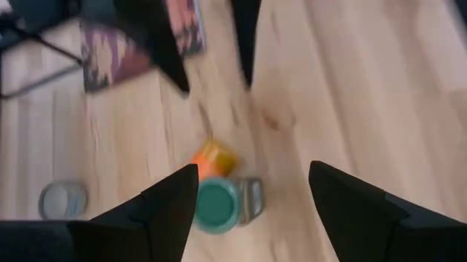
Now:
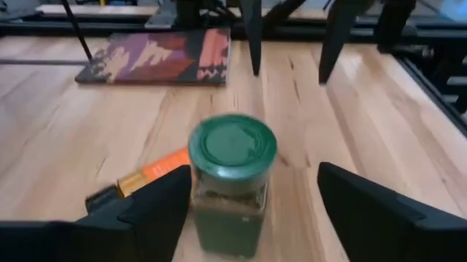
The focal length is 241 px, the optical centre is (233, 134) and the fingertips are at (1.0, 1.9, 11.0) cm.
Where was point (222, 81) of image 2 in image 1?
[200, 46]
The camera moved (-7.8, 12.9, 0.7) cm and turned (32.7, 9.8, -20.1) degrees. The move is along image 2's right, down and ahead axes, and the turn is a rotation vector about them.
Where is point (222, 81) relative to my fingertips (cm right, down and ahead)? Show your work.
In image 1: (200, 46)
Lens distortion: small
Corrected for the turn = (200, 46) rotated by (-32.7, -9.8, 20.1) degrees = (167, 172)
Parallax in y = 172 - 81 = 91 px
Pixels from centre = 172 - 134 = 38 px
Depth = (focal length * move down - pixels from centre * move ahead) / parallax = (241 * 12.9 - 38 * 0.7) / 91 = (3108.9 - 26.6) / 91 = 3082.3 / 91 = 33.9 cm
Right of the camera = (x - centre x) * depth / focal length = (222 - 233) * 33.9 / 241 = -1.5 cm
Down from the camera = (y - centre y) * depth / focal length = (81 - 134) * 33.9 / 241 = -7.5 cm
From the fingertips = (right, down, depth) - fingertips = (-1.5, -7.5, 33.9) - (1.0, 1.9, 11.0) = (-2.5, -9.4, 22.9) cm
Between the fingers? no
